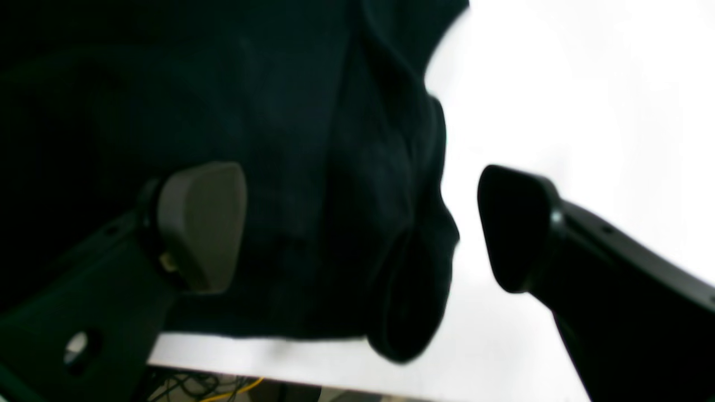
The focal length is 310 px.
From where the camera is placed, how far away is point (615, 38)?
0.204 m

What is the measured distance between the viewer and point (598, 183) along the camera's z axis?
206mm

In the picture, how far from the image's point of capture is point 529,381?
195 mm

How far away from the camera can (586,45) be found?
0.657 ft

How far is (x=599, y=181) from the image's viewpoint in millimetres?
206
